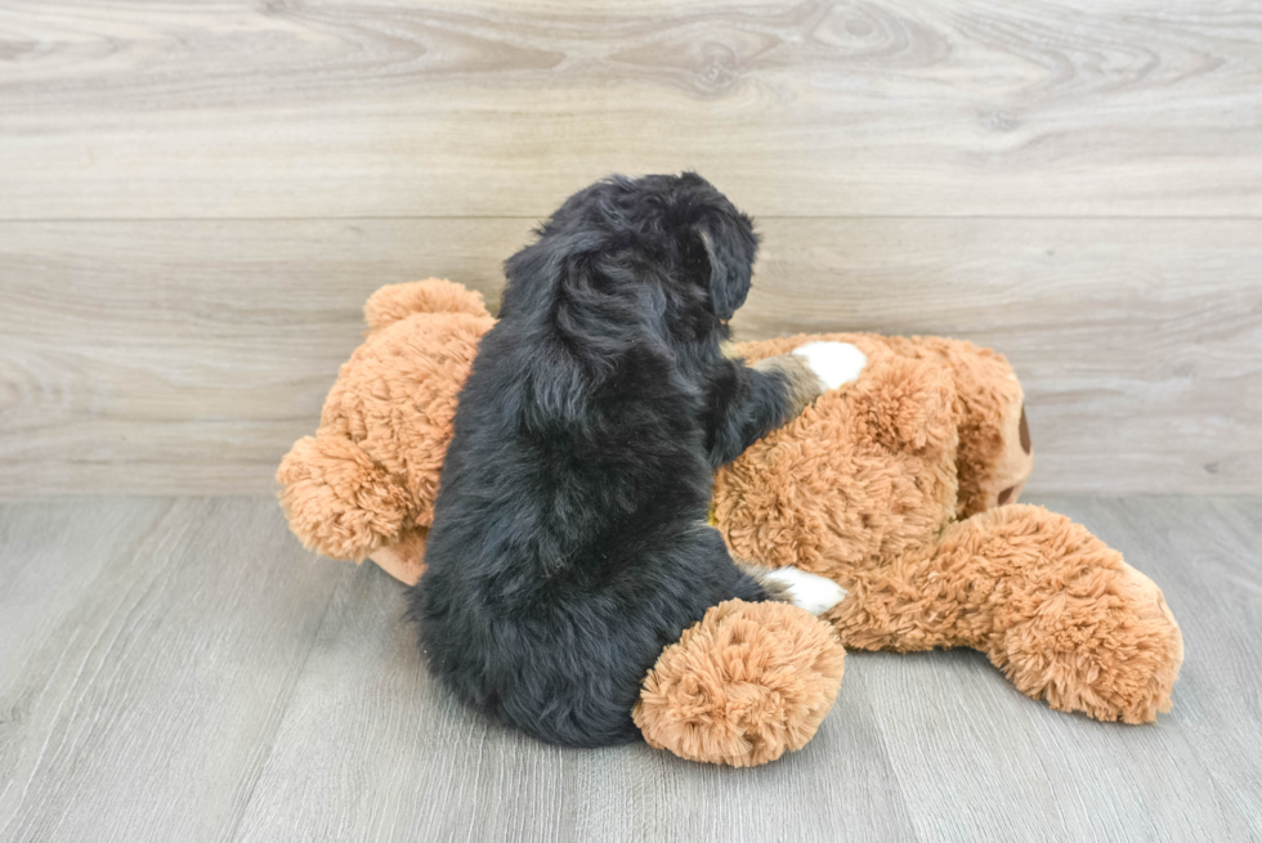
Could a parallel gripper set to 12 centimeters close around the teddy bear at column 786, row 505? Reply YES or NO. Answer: NO
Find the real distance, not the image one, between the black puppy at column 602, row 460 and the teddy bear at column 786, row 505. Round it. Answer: 13 centimeters
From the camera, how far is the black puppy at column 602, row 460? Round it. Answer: 58 centimeters
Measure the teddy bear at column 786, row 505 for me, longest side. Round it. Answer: 51 centimeters
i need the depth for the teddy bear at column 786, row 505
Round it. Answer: 66 centimeters
